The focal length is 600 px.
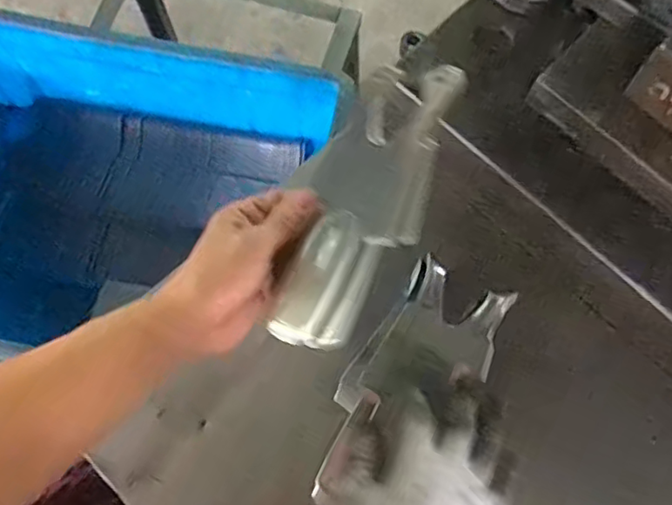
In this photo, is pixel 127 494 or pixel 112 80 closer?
pixel 127 494

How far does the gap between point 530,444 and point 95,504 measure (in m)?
0.338

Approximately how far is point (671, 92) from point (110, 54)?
1.539 feet

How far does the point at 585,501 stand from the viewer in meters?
0.428

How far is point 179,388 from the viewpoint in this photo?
45.4cm

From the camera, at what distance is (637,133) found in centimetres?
41.5

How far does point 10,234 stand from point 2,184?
0.218 ft

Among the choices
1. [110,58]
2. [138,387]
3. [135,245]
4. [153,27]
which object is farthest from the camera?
[153,27]

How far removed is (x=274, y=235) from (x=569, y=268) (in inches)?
9.78

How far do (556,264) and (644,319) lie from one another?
0.073 meters

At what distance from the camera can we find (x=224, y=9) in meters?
1.389

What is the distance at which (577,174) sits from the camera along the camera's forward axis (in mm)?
433

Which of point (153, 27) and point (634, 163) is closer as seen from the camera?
point (634, 163)

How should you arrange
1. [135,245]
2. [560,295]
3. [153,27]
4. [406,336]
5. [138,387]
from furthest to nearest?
[153,27]
[135,245]
[560,295]
[406,336]
[138,387]

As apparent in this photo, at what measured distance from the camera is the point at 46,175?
64.9 cm

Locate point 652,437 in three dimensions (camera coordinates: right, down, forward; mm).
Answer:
(227, 133, 433)

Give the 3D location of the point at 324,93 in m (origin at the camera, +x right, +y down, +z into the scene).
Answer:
(-0.011, -0.155, 0.589)

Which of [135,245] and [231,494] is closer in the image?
[231,494]

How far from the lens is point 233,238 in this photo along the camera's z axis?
34.4cm

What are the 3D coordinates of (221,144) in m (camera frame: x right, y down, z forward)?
(-0.122, -0.116, 0.644)

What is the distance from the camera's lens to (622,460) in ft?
1.421

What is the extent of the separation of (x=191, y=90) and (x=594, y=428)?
1.541 ft

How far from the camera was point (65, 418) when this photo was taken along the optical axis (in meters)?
0.321
